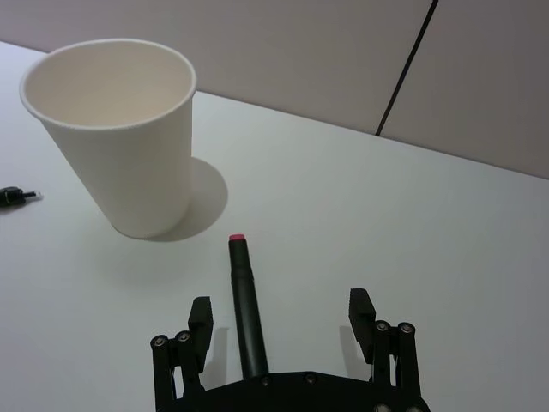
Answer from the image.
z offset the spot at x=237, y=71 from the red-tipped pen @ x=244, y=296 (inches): 5.0
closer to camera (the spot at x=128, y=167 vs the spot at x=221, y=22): spot at x=128, y=167
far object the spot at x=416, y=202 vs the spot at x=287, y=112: spot at x=287, y=112
